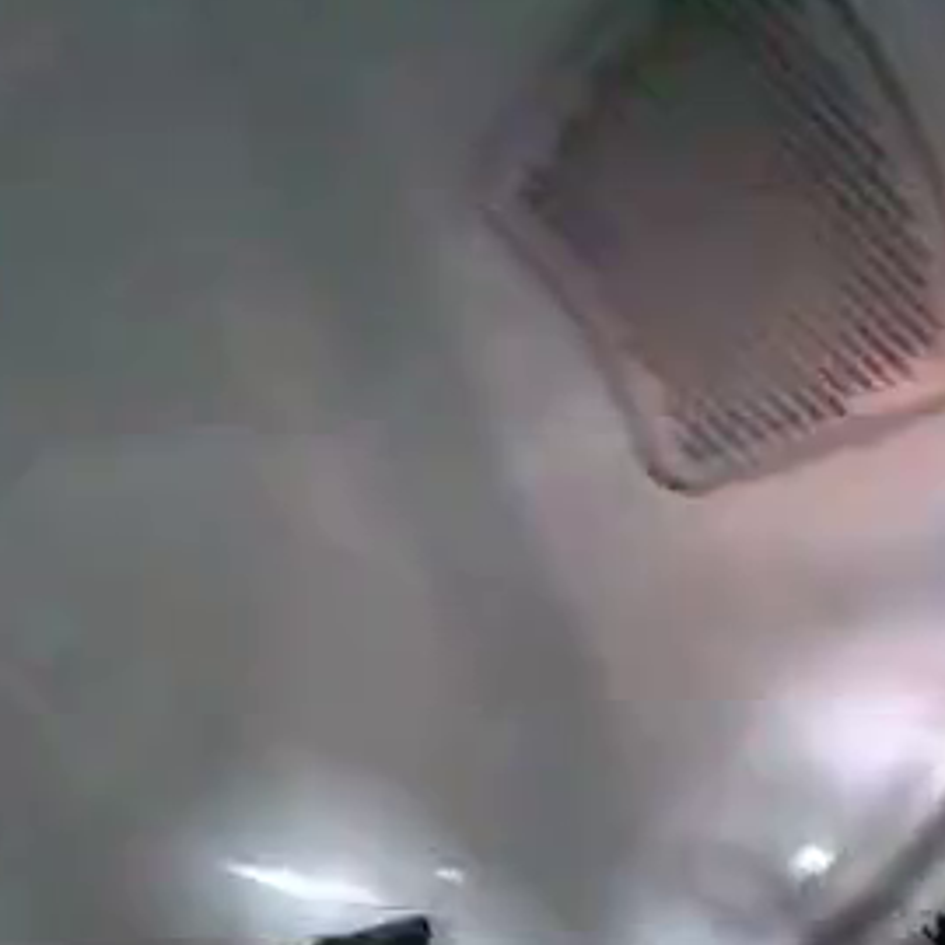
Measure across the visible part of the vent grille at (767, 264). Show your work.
Real size ≈ 20.1 cm
Endpoints: (615, 21), (871, 431)
Size in the image = √((871 - 615)² + (431 - 21)²) = 483 px
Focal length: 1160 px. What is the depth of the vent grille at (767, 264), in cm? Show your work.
Distance = focal length × real size / size in the image = 1160 × 20.1 / 483 = 48.3 cm
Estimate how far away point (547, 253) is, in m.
0.487
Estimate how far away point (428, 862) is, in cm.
54.6
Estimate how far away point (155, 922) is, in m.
0.523
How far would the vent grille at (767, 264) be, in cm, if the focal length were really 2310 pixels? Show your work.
Distance = focal length × real size / size in the image = 2310 × 20.1 / 483 = 96.1 cm
